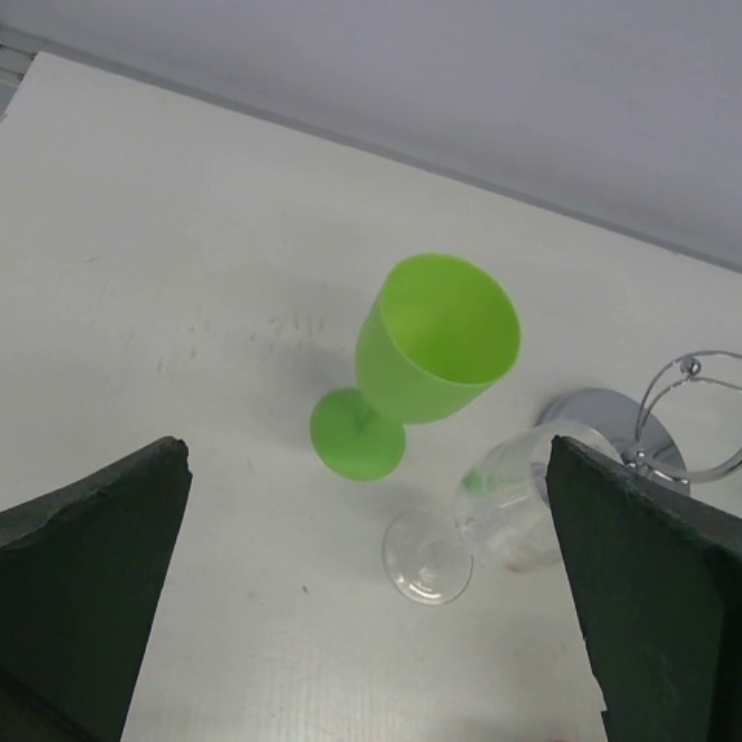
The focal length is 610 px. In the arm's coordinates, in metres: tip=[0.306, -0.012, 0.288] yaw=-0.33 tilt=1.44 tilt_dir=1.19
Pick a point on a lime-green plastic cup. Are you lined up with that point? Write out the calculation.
Lime-green plastic cup: at (438, 340)
Where the gripper would land if it went straight down: (221, 625)
Gap right in the image ~ 0.101 m
Gap up in the image ~ 0.160 m
Image right, in the arm's axes = (cos(yaw), sin(yaw)) = (cos(-0.33), sin(-0.33)) = (0.946, -0.324)
Image up, in the arm's axes = (-sin(yaw), cos(yaw)) = (0.324, 0.946)
Move = gap right * image right + gap up * image up = 0.101 * (0.946, -0.324) + 0.160 * (0.324, 0.946) = (0.147, 0.119) m
Goal = tip + move = (0.306, -0.012) + (0.147, 0.119) = (0.453, 0.107) m
Distance to move = sqrt(0.147**2 + 0.119**2) = 0.189 m
Lined up (within 0.02 m)? 0.189 >= 0.02, so no
